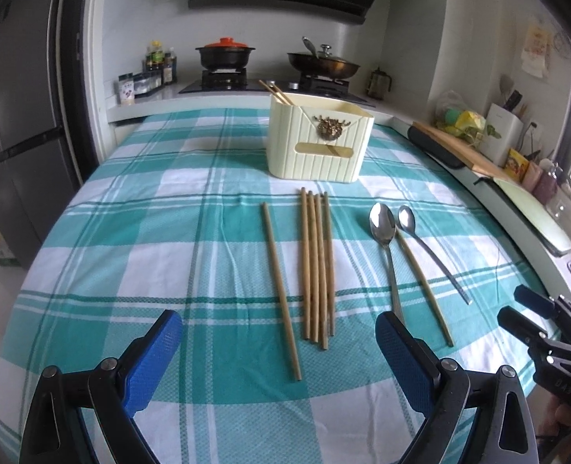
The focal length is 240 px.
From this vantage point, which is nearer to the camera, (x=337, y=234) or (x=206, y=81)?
(x=337, y=234)

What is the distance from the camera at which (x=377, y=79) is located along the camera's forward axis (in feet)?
3.523

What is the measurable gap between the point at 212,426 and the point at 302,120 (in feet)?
1.228

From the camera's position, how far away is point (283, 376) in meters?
0.166

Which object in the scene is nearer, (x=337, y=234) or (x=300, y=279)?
(x=300, y=279)

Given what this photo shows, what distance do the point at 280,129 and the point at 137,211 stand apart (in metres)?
0.240

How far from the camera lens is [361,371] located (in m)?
0.174

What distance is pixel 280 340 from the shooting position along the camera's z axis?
0.626 feet

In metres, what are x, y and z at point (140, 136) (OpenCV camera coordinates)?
(-0.375, -0.257, 0.516)

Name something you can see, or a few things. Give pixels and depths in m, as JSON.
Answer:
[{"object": "lone chopstick", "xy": [279, 287], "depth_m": 0.231}, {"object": "large spoon", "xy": [383, 227], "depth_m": 0.309}, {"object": "cream utensil holder", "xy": [320, 146], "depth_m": 0.364}, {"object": "small spoon", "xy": [406, 221], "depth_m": 0.332}]

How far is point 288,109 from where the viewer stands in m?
0.318

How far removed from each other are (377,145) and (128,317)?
67.5 cm

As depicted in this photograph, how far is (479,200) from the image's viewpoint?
459mm

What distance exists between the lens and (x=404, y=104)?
990mm

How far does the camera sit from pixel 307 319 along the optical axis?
0.679ft

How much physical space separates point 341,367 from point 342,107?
0.446 metres

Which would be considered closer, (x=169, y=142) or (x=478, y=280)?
(x=478, y=280)

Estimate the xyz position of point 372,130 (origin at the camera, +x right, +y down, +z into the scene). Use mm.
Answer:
(293, -346, 733)
